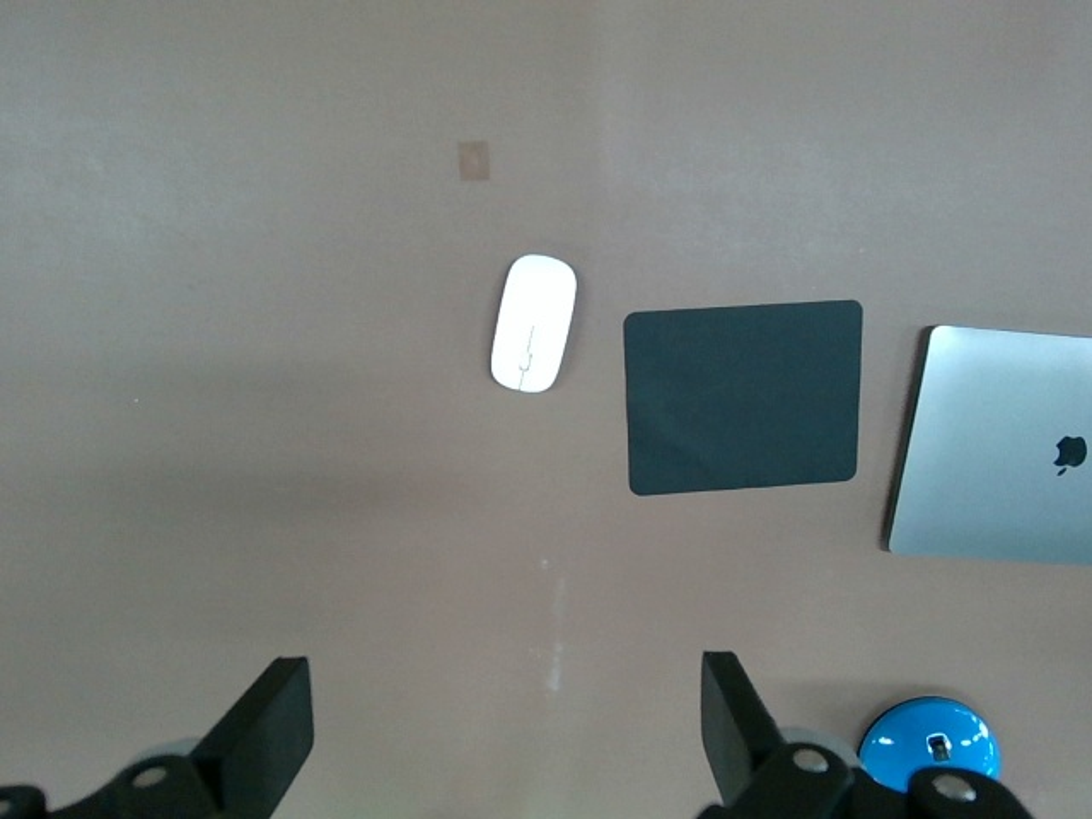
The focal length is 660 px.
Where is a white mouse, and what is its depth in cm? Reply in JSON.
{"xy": [540, 289], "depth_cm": 54.3}
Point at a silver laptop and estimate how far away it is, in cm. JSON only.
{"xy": [995, 485], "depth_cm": 60.6}
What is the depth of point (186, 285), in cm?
54.5
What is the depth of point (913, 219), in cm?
55.9
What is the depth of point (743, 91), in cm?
53.1
